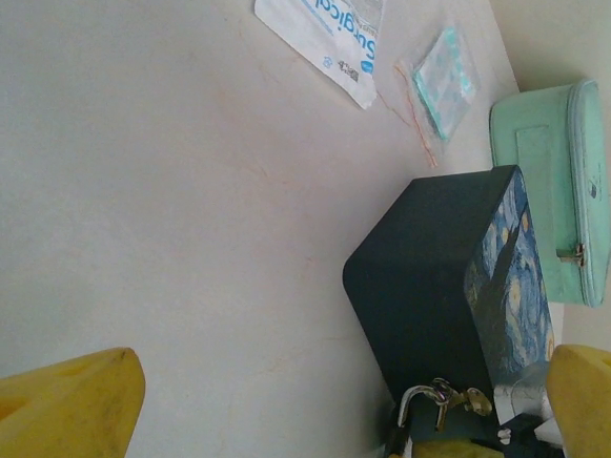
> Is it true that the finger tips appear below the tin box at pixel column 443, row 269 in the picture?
Yes.
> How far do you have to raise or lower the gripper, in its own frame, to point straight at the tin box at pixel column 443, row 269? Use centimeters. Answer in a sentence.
In the gripper's own frame, the vertical correction needed to align with the tin box at pixel column 443, row 269 is 3.8 cm down.
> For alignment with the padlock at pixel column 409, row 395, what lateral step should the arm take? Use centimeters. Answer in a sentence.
In the left-right direction, the padlock at pixel column 409, row 395 is displaced from the claw by 4.1 cm to the right.
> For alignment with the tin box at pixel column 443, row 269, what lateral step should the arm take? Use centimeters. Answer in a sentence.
In the left-right direction, the tin box at pixel column 443, row 269 is displaced from the claw by 4.9 cm to the right.
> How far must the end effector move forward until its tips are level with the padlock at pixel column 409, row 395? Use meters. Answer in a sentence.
The remaining forward travel before the fingers are even with the padlock at pixel column 409, row 395 is 0.105 m.
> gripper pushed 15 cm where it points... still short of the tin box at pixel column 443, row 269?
No
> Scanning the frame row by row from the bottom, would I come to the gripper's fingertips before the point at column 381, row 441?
No.
